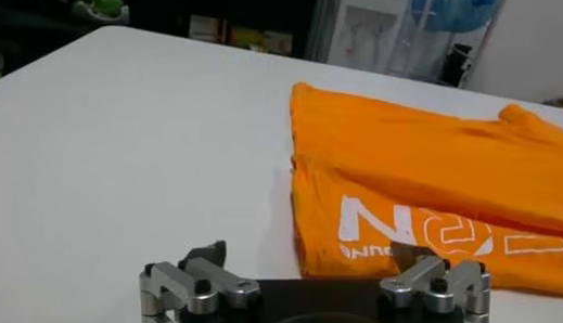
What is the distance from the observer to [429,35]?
195.7 centimetres

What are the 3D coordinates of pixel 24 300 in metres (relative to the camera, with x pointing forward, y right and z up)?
(0.175, -0.125, -0.068)

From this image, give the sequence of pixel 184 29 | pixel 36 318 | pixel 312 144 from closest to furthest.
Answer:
1. pixel 36 318
2. pixel 312 144
3. pixel 184 29

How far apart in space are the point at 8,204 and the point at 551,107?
0.821 metres

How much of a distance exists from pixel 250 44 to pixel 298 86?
1410mm

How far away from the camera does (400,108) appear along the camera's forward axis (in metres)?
0.478

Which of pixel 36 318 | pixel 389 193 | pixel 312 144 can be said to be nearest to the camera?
pixel 36 318

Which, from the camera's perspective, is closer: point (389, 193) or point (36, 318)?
point (36, 318)

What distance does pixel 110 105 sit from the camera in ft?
1.180

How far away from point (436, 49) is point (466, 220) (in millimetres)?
1980

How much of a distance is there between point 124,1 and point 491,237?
179.3 centimetres

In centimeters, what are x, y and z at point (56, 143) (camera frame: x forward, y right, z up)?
(29.0, -18.1, 1.4)

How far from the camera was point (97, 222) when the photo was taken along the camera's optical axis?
0.227 meters

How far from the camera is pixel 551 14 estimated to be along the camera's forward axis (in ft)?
6.305

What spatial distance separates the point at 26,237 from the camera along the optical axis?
207 mm

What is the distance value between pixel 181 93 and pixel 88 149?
0.478 ft

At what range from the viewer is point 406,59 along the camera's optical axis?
6.625 feet

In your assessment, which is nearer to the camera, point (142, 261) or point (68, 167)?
point (142, 261)

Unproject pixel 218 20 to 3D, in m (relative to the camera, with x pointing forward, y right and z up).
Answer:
(1.777, -0.311, 0.702)

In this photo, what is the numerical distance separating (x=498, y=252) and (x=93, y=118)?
362 millimetres

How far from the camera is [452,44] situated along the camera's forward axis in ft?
6.358

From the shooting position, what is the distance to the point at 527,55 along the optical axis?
80.40 inches

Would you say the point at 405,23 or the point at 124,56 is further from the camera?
the point at 405,23
